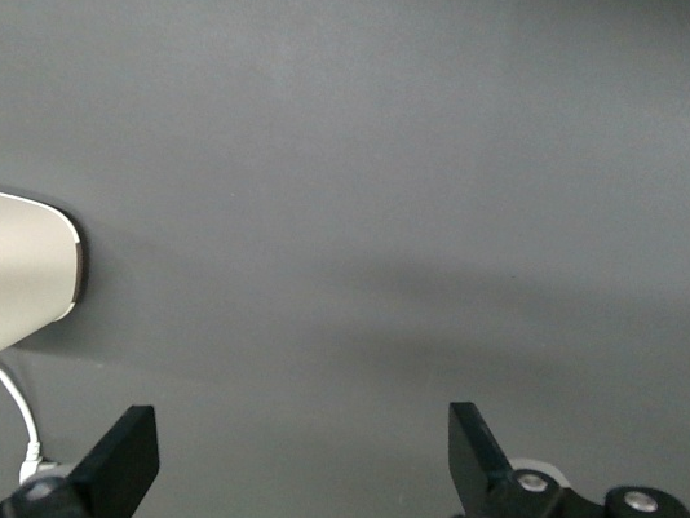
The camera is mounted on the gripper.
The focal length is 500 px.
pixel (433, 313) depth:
0.545m
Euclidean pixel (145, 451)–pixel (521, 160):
0.453m
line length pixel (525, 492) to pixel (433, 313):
0.445m
